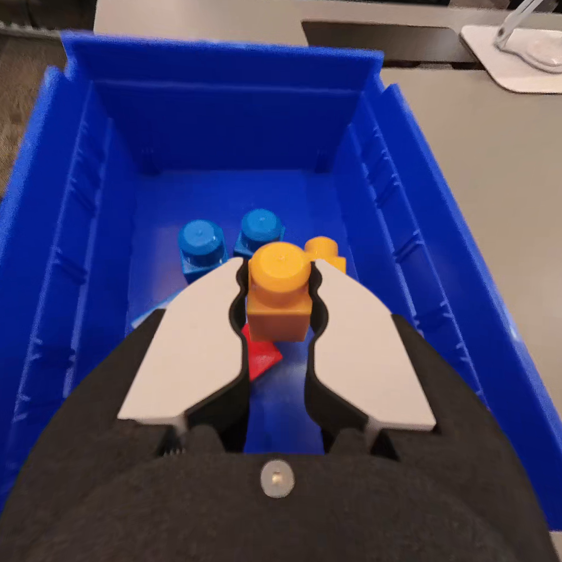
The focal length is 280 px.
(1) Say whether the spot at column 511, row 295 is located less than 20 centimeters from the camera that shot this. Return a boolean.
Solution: false
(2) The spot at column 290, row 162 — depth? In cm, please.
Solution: 27.7 centimeters or so.
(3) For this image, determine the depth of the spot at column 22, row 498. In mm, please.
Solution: Somewhere near 49 millimeters.
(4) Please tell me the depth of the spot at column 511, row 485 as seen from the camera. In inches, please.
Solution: 2.1 inches, roughly.
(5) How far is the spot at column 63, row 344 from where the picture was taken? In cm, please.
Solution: The spot at column 63, row 344 sits about 14.1 centimeters away.
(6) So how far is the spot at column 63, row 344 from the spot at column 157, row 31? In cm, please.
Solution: Looks like 41.8 centimeters.
